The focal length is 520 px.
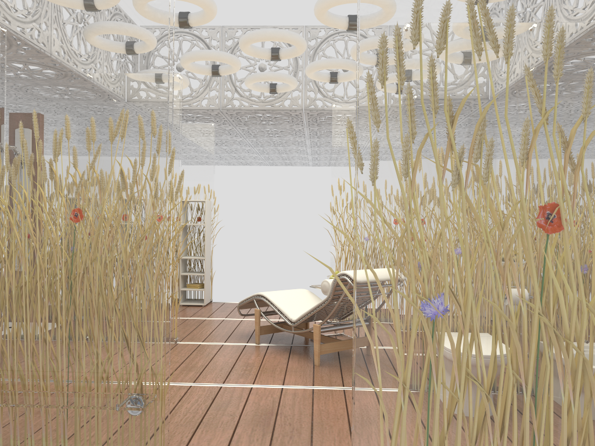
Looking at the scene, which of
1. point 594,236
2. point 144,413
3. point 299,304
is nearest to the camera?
point 594,236

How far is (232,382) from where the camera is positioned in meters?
3.79

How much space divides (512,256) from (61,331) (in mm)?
2127

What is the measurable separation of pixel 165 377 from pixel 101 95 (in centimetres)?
139

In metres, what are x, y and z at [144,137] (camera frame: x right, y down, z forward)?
(-0.72, -0.40, 2.45)

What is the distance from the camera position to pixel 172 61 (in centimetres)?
251

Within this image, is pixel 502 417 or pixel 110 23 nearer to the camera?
pixel 502 417

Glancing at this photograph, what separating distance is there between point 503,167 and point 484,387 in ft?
1.62

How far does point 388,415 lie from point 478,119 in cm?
69

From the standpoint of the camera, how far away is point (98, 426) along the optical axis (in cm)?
246

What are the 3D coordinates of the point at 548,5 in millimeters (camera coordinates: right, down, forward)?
(559, -484, 1145)

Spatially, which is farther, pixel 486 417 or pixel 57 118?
pixel 57 118

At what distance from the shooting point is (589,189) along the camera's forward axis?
1142 mm

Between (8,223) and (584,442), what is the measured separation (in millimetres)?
2471

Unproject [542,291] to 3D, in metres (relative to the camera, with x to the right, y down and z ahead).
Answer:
(0.55, 0.15, 1.15)

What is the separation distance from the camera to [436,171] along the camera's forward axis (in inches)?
45.5

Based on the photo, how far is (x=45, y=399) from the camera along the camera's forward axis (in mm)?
2284

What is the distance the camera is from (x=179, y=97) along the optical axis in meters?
4.96

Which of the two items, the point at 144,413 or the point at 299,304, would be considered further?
the point at 299,304

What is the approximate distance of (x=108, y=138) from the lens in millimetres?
2455

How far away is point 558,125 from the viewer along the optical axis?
1145mm

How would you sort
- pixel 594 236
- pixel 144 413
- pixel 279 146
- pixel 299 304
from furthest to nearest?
pixel 279 146, pixel 299 304, pixel 144 413, pixel 594 236

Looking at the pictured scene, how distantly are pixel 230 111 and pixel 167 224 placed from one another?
5285mm
